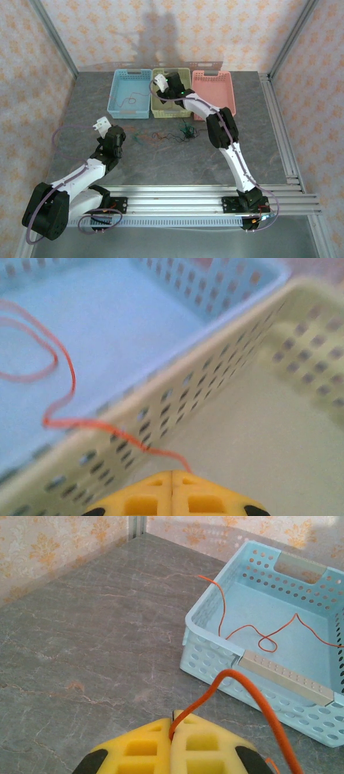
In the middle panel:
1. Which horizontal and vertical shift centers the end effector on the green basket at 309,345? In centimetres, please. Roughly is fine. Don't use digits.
right: ten centimetres / up: three centimetres
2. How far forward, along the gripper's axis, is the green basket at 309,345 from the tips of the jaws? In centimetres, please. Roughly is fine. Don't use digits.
ten centimetres
